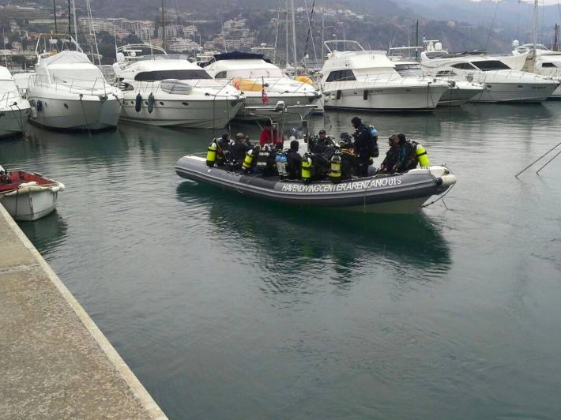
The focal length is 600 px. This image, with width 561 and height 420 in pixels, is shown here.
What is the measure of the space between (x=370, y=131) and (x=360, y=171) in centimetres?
96

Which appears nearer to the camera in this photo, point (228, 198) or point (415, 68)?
point (228, 198)

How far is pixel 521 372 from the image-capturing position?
23.4 feet

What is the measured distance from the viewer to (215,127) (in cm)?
2779

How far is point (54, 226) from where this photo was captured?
13291 millimetres

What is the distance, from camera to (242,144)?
15.2m

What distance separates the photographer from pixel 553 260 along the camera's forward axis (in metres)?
10.7

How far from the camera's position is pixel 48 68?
94.1ft

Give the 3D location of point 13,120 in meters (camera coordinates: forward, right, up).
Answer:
(24.90, -11.08, 3.73)

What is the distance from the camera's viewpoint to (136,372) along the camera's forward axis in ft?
23.8

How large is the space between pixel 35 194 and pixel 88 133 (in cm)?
1551

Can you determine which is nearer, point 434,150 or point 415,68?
point 434,150

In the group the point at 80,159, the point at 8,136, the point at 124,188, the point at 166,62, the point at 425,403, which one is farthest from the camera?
the point at 166,62

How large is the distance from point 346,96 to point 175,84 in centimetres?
1176

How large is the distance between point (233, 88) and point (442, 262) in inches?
765

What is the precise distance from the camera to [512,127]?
28.0m

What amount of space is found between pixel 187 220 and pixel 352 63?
2477 centimetres

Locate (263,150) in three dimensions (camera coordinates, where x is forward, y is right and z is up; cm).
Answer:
(1444, -41, 145)

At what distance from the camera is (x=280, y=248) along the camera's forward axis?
11.8m

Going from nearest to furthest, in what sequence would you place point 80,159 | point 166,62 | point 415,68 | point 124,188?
point 124,188 < point 80,159 < point 166,62 < point 415,68

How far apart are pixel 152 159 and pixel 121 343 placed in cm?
1396

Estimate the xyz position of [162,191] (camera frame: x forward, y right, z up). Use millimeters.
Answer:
(16484, -3249, 515)

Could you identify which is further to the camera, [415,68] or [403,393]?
[415,68]
